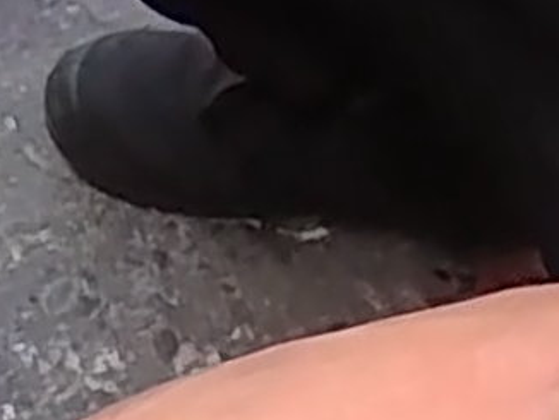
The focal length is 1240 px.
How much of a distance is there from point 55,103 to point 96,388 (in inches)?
6.30

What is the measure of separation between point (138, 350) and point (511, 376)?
40.9cm

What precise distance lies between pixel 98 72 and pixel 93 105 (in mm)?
25

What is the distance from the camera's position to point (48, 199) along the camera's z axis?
0.70 metres

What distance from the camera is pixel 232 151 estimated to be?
657mm

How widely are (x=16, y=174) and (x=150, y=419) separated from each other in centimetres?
43.8

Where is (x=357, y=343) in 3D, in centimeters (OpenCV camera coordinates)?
(1.8, 3.1, 29.1)

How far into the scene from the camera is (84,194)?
704 mm

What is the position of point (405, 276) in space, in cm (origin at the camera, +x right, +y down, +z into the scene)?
(6.9, 3.7, 69.3)

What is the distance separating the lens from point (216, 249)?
0.69 m

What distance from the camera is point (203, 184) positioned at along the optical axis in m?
0.68

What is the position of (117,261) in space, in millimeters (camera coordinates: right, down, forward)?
(-90, 29, 684)

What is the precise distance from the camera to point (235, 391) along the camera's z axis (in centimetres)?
29.0

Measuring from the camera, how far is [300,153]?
2.155ft

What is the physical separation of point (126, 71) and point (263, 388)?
41.0cm

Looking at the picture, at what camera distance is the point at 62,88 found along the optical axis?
0.68 metres

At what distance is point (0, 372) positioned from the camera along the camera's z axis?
2.102ft

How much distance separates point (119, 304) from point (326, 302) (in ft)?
0.37
